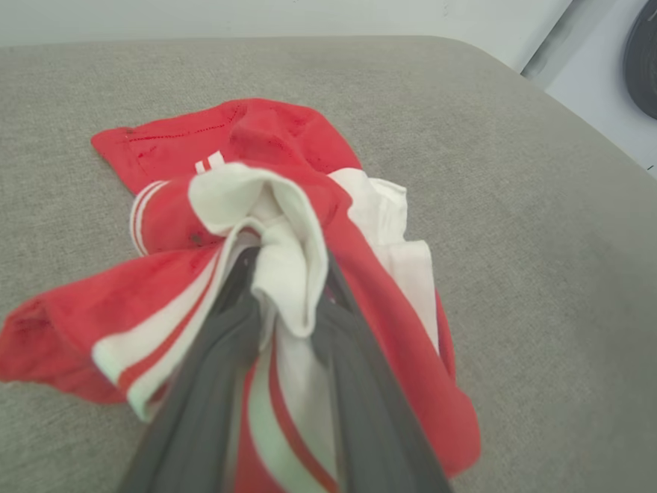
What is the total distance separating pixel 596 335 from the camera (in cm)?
25.8

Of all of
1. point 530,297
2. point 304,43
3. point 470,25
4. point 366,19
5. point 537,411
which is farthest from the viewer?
point 470,25

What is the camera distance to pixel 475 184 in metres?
0.302

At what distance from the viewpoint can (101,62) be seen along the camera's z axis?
27.6cm

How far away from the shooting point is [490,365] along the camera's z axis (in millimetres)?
213

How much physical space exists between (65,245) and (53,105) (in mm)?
122

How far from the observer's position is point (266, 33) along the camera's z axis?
552 millimetres

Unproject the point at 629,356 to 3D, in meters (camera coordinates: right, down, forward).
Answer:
(0.207, 0.076, 0.262)

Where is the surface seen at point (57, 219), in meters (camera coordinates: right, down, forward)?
(-0.139, -0.014, 0.177)

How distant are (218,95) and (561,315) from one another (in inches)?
11.57

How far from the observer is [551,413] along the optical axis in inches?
8.43

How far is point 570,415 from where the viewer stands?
0.218 meters

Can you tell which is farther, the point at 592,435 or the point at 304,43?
the point at 304,43

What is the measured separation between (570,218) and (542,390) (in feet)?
0.565

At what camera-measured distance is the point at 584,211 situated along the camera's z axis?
341 mm

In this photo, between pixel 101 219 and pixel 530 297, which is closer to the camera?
pixel 101 219

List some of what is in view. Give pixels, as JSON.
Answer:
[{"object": "garment", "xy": [274, 138]}]

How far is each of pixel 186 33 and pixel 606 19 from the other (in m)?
0.841
